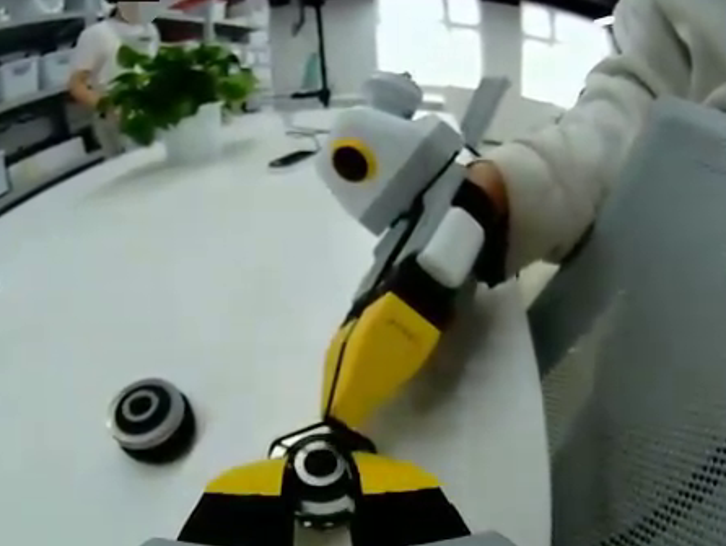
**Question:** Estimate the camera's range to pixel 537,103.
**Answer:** I'd say 446.4 cm.

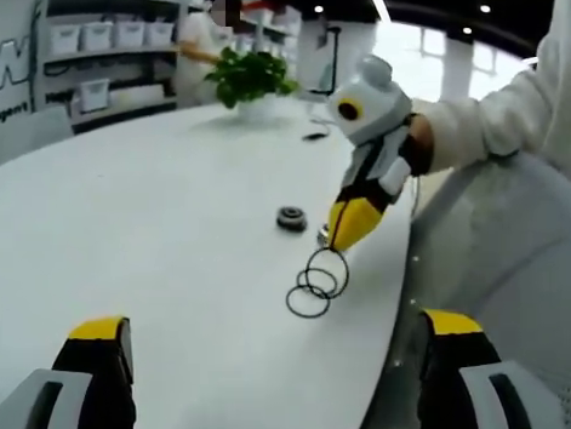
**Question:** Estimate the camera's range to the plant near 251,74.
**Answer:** I'd say 81.2 cm.

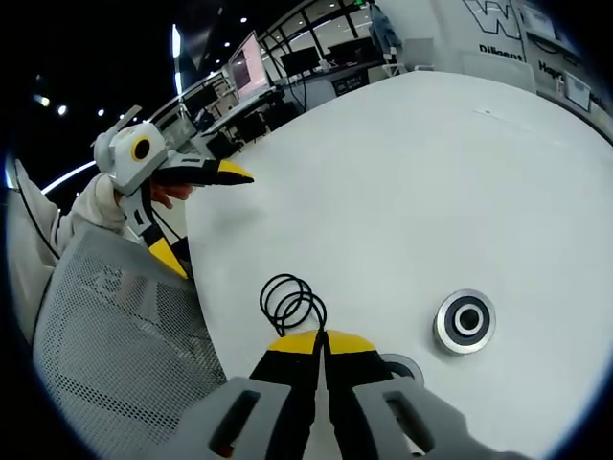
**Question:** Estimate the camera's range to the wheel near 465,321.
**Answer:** I'd say 8.7 cm.

